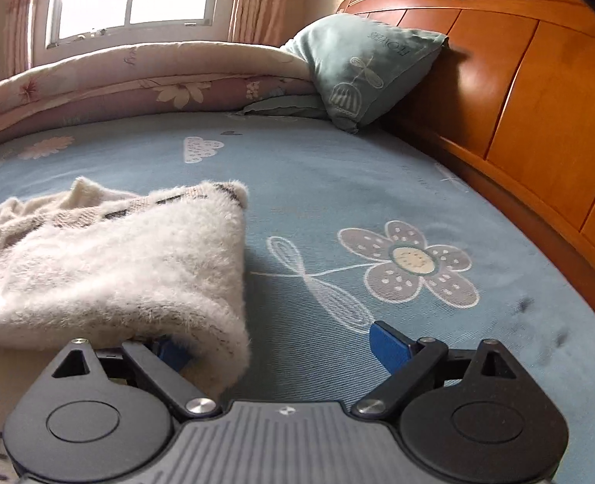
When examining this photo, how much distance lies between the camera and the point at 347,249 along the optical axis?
28.6 centimetres

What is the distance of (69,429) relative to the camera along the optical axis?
0.04 m

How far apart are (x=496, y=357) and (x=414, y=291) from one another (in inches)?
7.12

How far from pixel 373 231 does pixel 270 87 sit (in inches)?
24.49

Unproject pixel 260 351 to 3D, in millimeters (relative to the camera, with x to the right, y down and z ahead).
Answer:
(-23, 70, 177)

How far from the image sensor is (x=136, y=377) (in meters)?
0.07

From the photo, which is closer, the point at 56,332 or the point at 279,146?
the point at 56,332

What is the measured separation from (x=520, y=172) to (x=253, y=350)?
55.0cm

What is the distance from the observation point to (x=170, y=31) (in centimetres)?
161.9

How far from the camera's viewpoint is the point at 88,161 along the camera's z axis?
37.9 centimetres

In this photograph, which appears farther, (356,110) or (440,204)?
(356,110)

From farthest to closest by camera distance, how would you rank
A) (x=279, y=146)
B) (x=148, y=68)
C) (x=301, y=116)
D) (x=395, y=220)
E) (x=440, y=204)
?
(x=301, y=116) → (x=148, y=68) → (x=279, y=146) → (x=440, y=204) → (x=395, y=220)

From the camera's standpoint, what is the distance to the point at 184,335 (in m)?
0.10

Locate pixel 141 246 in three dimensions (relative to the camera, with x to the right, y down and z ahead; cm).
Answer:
(-8.9, 0.2, 15.0)

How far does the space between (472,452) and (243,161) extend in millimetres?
433

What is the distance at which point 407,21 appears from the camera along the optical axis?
69.7 centimetres

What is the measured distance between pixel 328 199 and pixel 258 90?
547 mm

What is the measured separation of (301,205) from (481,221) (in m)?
0.30

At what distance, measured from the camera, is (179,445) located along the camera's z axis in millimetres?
42

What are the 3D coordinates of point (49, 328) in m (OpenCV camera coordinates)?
(-0.099, 0.033, 0.080)

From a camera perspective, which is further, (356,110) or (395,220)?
(356,110)

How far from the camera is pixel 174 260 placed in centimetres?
13.1

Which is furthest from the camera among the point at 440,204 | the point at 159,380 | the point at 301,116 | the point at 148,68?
the point at 301,116
